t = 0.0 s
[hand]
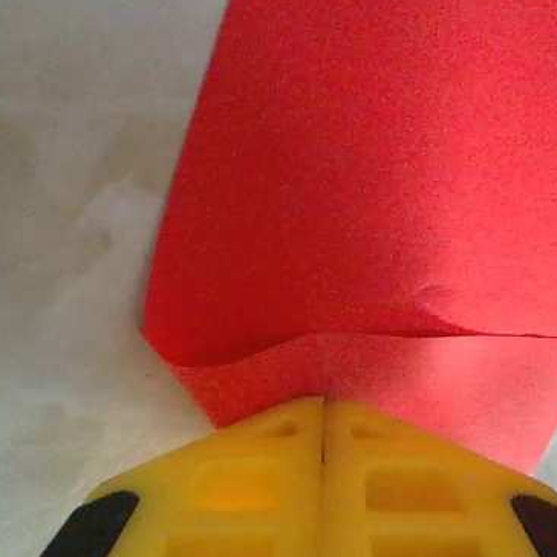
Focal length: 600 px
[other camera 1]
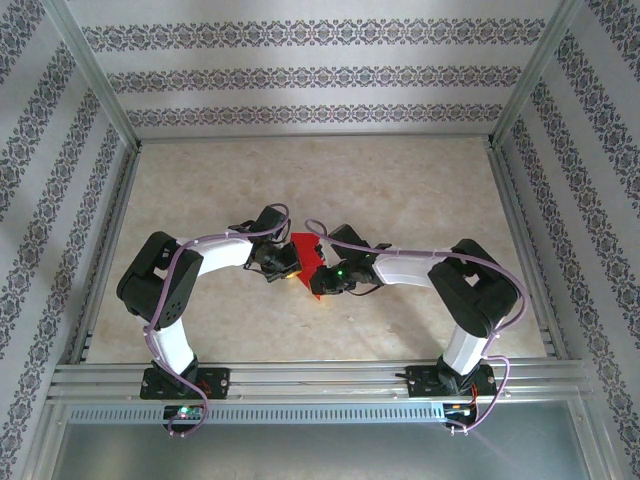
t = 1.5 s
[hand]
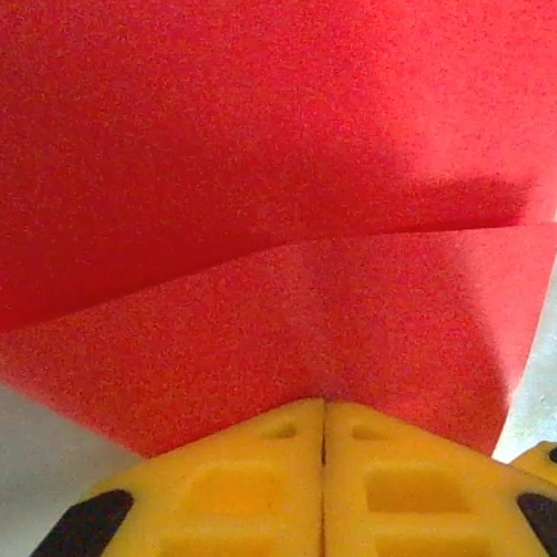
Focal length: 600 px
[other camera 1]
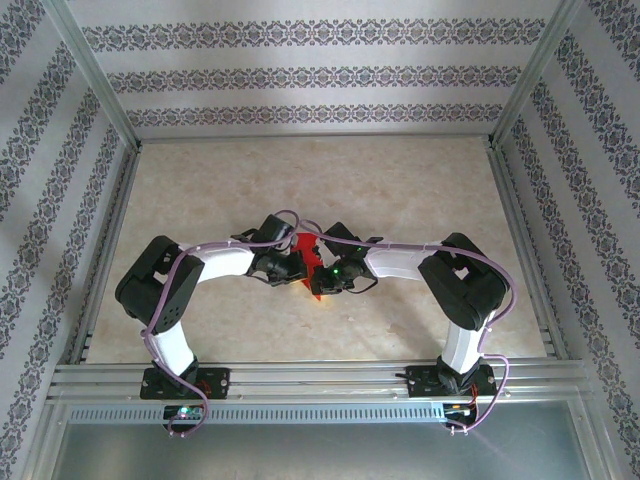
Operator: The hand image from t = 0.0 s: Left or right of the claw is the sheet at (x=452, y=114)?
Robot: right
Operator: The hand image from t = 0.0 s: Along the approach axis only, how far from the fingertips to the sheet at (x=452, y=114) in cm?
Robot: 0.8 centimeters
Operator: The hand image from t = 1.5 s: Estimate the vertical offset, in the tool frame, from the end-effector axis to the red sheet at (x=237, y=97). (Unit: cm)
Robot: up 5.4 centimeters
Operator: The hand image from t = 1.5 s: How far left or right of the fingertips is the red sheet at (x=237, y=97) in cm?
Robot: left 1.0 centimeters
